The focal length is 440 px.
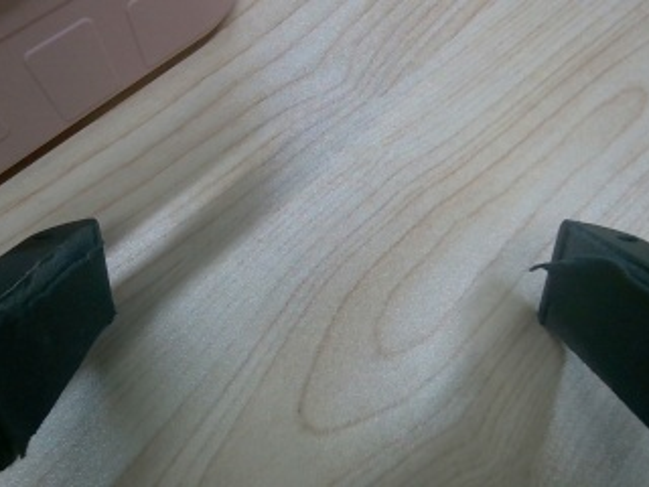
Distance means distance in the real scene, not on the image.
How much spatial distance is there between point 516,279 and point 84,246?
90 millimetres

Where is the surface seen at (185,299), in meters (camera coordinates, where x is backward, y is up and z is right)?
(-0.094, -0.012, -0.030)

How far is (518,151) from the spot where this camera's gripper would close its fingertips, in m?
0.054

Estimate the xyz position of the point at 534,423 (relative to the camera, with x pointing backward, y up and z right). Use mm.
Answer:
(-91, -36, 42)

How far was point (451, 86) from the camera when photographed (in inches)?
4.80

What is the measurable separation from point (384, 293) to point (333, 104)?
0.171ft

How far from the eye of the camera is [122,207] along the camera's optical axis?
0.331 feet

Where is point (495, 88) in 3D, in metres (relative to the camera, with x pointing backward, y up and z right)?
(-0.123, 0.042, 0.046)

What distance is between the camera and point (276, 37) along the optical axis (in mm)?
125

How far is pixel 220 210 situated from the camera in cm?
10.3

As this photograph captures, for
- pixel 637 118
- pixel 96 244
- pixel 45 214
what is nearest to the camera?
pixel 96 244

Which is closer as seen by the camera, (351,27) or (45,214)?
(45,214)

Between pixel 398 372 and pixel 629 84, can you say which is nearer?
pixel 398 372

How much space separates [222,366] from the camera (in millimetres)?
89

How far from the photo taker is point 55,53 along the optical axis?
0.288 feet

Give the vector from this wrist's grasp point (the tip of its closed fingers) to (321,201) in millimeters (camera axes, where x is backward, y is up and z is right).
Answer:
(6, 12, -2)

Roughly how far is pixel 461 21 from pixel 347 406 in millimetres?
113

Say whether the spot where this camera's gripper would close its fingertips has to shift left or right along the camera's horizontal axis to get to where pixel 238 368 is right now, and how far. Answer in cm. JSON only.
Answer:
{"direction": "left", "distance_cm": 1.9}

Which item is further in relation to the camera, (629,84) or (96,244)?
(629,84)

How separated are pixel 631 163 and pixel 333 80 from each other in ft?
0.259

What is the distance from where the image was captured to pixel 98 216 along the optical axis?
0.100m

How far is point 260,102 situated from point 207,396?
0.243ft

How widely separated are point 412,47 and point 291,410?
0.102m

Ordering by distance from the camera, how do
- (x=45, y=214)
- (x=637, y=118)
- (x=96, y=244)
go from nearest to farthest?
(x=96, y=244)
(x=45, y=214)
(x=637, y=118)

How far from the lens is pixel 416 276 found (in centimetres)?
10.0

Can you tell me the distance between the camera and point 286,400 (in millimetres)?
88

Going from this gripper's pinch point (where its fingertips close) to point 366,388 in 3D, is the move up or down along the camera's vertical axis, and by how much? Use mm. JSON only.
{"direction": "down", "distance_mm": 27}
